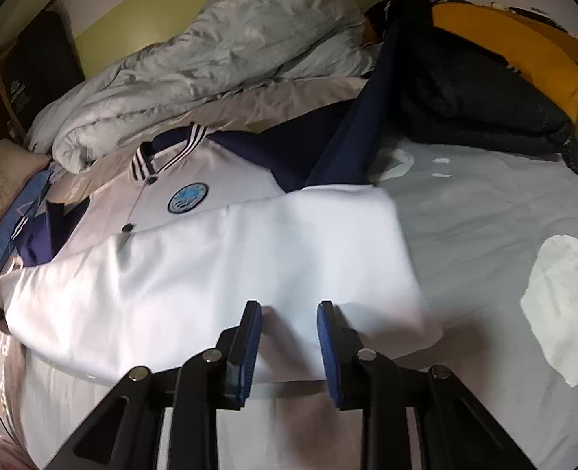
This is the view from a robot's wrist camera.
> how far is point <381, 106> from point <102, 174> in real life
Measure in mm.
656 millimetres
> How much further from the lens than point <250, 246> is point <336, 34> (mm)?
283 millimetres
> Give me the range from the camera to point <381, 106>. Measure in mm.
204 millimetres
> Let me know the depth of point <102, 174>. Measure in mm.
510 millimetres
> If I'm looking through this camera, how far away is point <431, 160> (mm)?
233 millimetres
> What's the depth to point <150, 254> (mm)?
206 millimetres
> Not the pixel distance, the real one: how far is point <431, 160> from point <150, 254> (mm)?
303 millimetres
